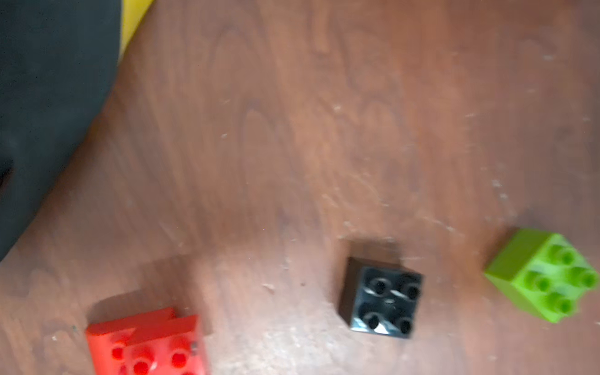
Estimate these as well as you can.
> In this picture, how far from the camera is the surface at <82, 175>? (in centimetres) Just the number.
14.4
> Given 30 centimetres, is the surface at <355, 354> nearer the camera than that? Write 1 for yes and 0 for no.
1
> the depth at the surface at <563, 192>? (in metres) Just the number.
0.203
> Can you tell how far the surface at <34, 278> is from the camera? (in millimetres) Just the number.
137
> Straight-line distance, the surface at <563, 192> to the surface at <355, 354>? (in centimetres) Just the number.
14.2
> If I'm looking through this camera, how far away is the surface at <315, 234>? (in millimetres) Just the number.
173
